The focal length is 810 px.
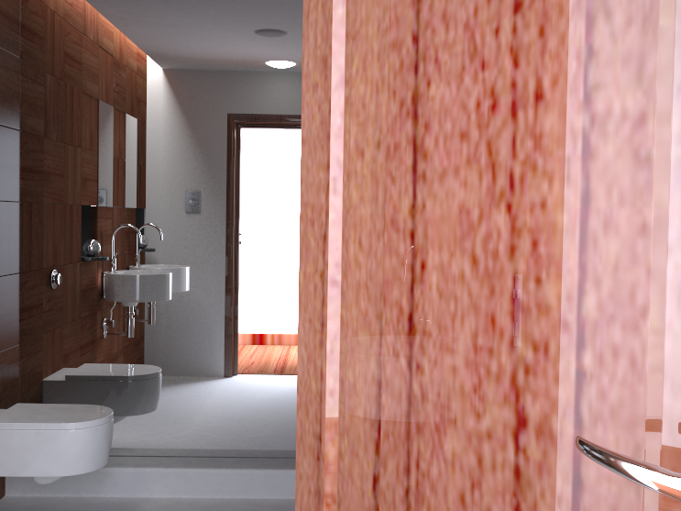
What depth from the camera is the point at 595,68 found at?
0.54 metres

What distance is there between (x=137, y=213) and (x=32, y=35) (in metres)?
0.91

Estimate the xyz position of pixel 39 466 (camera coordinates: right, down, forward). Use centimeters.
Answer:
(-113, 79, 307)

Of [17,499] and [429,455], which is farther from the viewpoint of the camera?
[17,499]

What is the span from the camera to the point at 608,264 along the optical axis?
1.74 feet

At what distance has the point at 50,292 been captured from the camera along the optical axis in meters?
3.67

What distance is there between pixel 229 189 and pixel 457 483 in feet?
10.1

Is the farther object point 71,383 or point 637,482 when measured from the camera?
point 71,383

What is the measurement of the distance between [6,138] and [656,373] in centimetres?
344

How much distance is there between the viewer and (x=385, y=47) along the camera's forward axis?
0.80 metres

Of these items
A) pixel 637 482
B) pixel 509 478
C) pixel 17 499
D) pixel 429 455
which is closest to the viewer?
pixel 637 482

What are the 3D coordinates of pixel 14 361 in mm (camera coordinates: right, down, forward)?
(-1442, 470, 3615)

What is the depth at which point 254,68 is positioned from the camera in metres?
3.63

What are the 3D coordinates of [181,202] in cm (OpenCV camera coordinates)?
(-72, -24, 366)

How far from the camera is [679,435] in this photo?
485 mm

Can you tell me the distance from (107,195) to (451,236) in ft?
10.4

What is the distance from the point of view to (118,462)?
11.9 feet

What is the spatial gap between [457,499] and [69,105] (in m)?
3.33

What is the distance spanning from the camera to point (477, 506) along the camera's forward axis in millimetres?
665

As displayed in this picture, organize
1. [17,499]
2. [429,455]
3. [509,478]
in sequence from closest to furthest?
[509,478], [429,455], [17,499]

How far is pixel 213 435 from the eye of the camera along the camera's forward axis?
3706mm

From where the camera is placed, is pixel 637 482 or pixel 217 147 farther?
pixel 217 147

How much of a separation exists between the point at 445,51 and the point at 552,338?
0.27 metres
